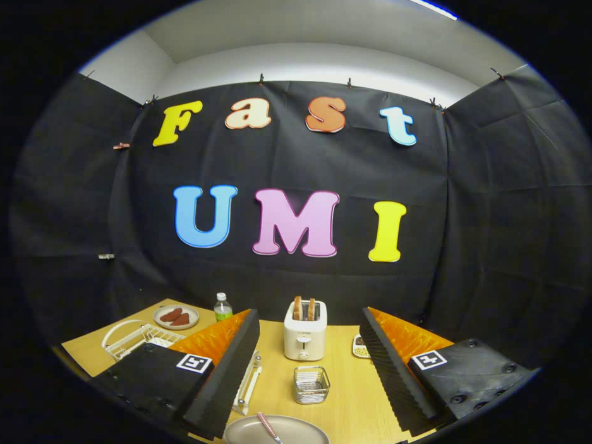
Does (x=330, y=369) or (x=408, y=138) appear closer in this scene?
(x=330, y=369)

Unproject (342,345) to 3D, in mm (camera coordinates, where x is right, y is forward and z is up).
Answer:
(155, 594, -500)

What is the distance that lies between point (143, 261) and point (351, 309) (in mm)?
1130

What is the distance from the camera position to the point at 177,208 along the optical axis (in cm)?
88.2

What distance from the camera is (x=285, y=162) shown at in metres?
0.875

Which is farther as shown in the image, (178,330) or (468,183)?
(468,183)

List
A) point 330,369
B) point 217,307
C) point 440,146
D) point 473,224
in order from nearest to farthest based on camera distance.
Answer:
1. point 330,369
2. point 217,307
3. point 473,224
4. point 440,146

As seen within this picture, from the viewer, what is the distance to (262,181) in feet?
2.869

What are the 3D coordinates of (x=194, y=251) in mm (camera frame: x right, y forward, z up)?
(-479, 880, -153)

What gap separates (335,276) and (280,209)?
1.317ft

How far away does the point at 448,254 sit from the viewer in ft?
2.595

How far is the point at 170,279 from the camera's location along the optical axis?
904mm

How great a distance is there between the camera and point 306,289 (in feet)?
2.792

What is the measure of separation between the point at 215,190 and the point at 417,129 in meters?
1.092

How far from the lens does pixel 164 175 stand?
35.13 inches

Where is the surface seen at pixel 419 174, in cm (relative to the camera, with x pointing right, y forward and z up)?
(59.8, 85.9, 27.8)

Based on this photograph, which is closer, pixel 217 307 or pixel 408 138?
pixel 217 307

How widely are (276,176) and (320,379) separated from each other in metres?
0.849

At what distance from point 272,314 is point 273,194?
614 mm

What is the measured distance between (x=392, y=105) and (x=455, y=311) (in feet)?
4.170

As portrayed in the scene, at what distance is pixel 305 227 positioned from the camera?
0.860 meters

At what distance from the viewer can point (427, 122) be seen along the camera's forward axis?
0.877 metres

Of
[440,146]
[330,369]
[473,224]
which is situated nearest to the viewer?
[330,369]
